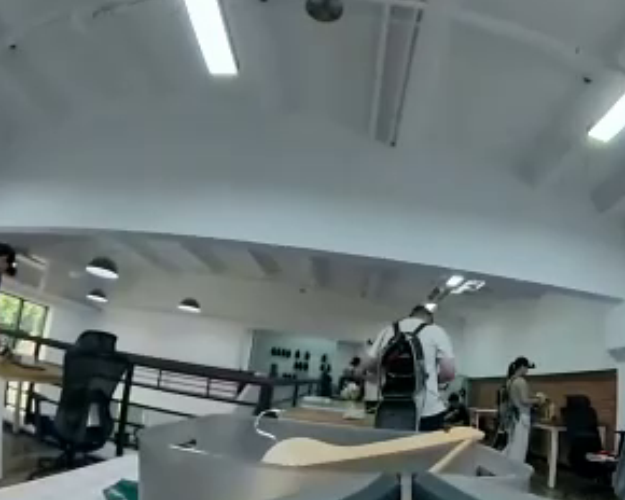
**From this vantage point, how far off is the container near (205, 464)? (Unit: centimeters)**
Approx. 22.3 cm.

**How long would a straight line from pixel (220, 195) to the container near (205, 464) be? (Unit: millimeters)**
Approx. 3629 mm.

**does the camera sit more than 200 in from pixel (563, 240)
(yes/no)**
No.

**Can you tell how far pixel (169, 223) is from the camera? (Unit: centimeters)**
Approx. 362.1 cm.

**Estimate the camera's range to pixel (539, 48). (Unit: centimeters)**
Approx. 208.7 cm.

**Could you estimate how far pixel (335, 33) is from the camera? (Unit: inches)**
Approx. 109.5 in.

